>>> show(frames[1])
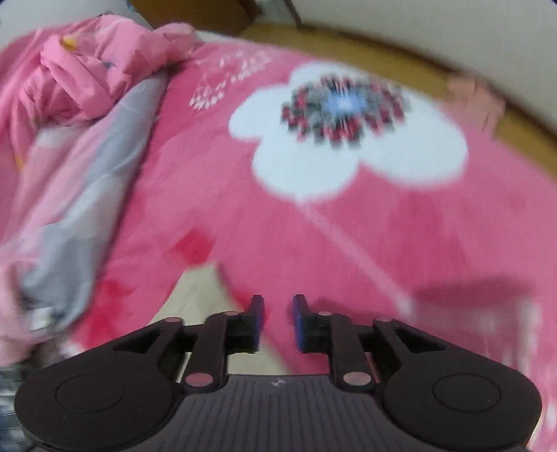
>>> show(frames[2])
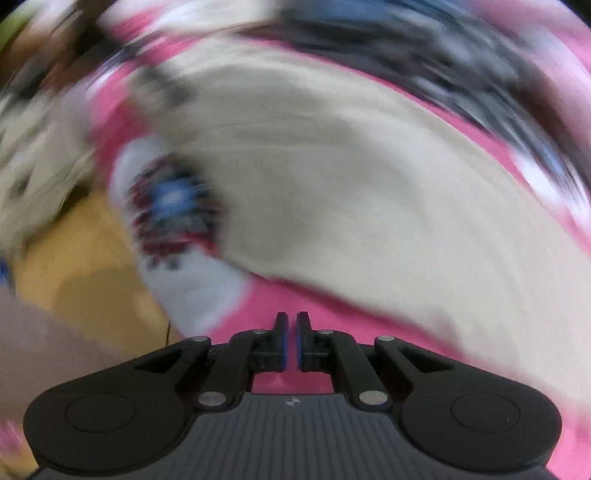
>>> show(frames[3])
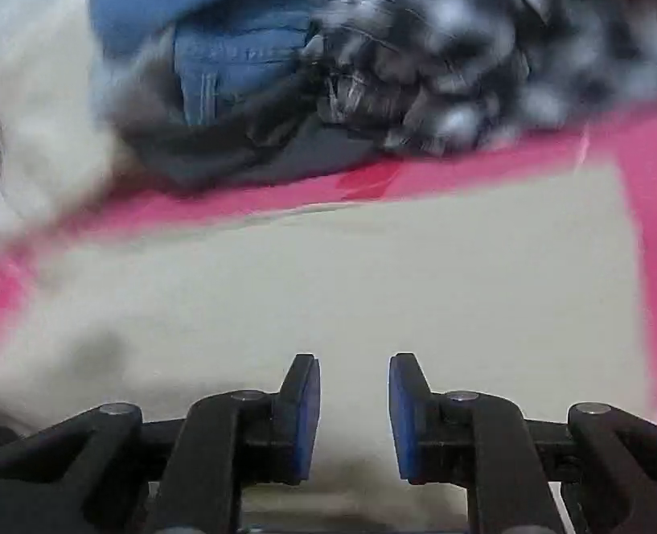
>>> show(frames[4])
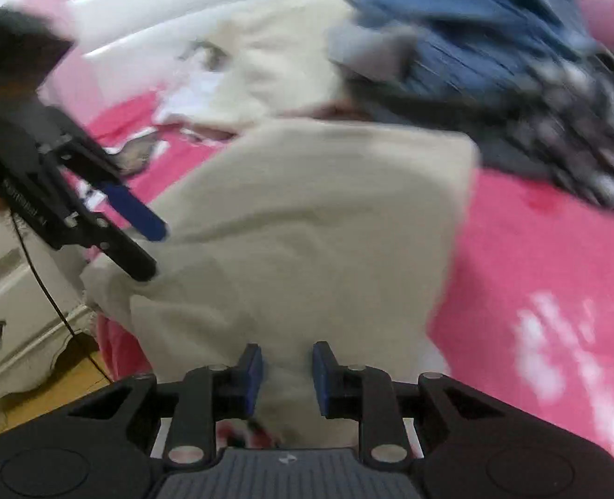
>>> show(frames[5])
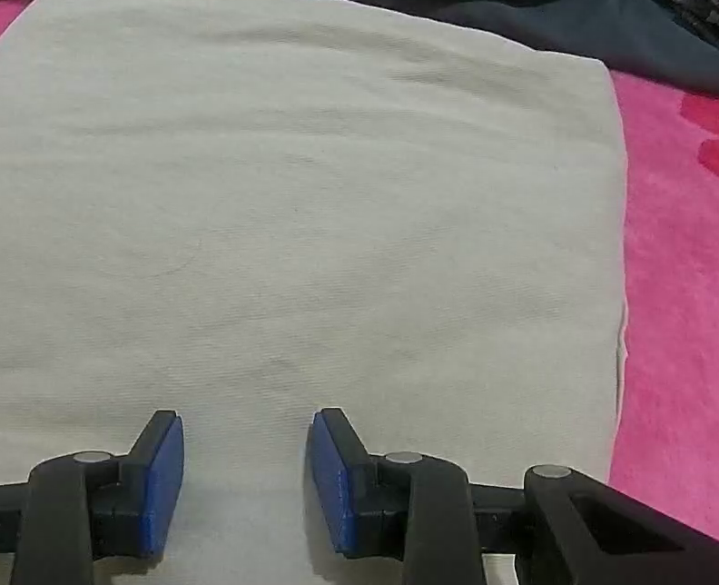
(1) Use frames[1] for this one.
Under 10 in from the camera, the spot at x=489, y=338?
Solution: yes
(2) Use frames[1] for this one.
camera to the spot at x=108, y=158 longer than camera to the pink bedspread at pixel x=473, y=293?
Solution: yes
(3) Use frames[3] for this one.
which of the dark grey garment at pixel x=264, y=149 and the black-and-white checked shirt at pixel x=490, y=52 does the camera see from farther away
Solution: the dark grey garment
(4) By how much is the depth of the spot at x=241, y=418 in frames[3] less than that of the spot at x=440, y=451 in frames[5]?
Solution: 2.0 in
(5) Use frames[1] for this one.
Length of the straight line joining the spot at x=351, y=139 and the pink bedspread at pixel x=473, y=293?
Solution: 5.7 in
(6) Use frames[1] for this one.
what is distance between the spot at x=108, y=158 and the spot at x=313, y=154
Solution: 12.3 in
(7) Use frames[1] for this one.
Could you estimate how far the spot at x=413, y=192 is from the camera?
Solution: 6.5 in
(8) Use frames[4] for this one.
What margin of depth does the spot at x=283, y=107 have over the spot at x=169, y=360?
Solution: 10.9 in
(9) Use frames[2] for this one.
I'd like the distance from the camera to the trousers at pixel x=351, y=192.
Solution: 7.5 in
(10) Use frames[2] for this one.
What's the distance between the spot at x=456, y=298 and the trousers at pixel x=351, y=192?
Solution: 4.2 in
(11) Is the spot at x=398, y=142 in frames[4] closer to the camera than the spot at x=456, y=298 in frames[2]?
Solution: no
